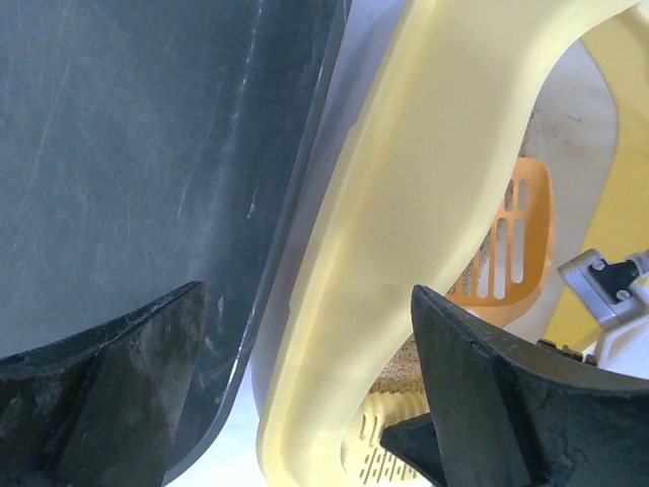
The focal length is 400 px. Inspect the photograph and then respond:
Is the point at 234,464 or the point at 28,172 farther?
the point at 234,464

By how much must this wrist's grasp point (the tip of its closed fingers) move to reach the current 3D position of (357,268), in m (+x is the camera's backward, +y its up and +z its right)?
(-0.041, 0.008, 0.015)

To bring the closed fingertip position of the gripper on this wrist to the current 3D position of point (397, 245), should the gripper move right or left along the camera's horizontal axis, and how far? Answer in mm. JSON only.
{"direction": "right", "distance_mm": 33}

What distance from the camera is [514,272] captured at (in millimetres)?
275

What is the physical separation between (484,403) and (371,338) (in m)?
0.090

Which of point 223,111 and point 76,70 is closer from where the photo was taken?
point 76,70

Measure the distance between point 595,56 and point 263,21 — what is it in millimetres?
215

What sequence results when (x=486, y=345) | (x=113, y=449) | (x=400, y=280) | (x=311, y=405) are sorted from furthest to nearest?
(x=311, y=405)
(x=400, y=280)
(x=486, y=345)
(x=113, y=449)

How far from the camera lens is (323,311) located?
201mm

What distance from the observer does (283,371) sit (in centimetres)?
20.6

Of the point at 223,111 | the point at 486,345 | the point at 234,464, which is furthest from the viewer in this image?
the point at 234,464

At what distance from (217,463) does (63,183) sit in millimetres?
227

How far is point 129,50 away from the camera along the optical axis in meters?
0.198

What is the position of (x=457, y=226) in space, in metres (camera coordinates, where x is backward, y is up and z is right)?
(-0.173, 0.008, 0.059)

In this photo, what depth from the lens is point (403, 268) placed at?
18.2cm

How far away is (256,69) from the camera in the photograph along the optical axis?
0.756 ft

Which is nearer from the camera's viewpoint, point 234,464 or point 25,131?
point 25,131

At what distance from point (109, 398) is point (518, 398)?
0.083 metres

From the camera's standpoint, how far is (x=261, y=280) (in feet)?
0.695

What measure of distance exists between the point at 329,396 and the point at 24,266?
0.169 meters

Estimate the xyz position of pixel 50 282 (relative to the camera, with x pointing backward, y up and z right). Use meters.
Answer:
(-0.208, -0.019, -0.144)

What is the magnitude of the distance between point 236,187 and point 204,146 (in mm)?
30

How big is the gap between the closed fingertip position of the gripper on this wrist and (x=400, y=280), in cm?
4.8

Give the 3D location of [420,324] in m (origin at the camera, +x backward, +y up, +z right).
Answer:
(-0.147, -0.029, 0.036)

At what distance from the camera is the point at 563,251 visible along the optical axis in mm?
320

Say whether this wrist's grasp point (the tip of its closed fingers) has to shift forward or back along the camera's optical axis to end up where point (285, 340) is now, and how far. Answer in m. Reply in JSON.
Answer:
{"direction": "forward", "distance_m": 0.056}

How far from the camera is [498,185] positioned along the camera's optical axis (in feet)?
0.557
